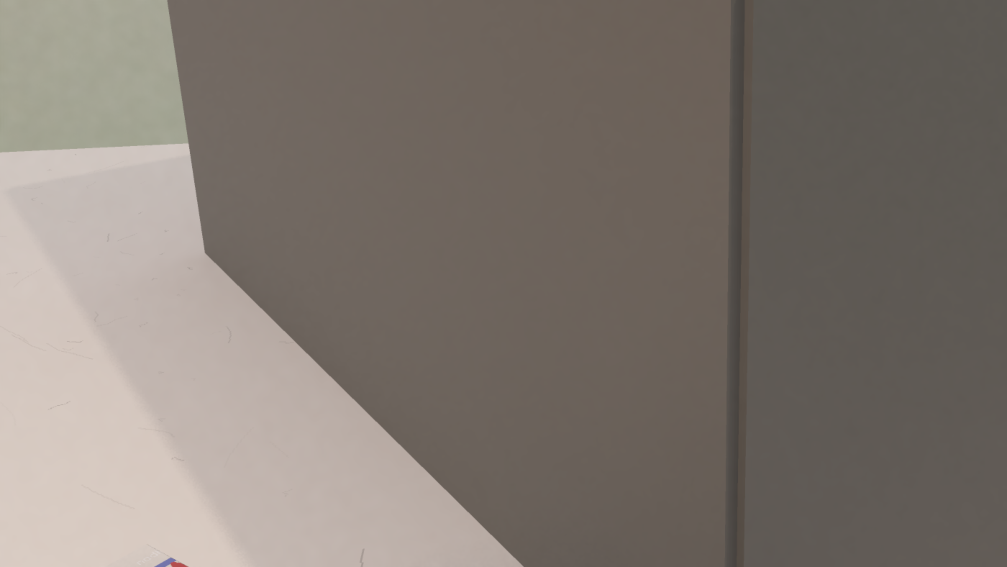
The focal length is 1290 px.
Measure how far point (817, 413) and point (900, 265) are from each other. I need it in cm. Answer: 3.9 centimeters
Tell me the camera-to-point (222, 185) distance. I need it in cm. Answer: 63.5 centimeters
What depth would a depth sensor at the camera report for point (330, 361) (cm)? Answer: 54.2 centimeters
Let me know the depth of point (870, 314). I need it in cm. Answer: 29.7 centimeters
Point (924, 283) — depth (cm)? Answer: 30.3 centimeters
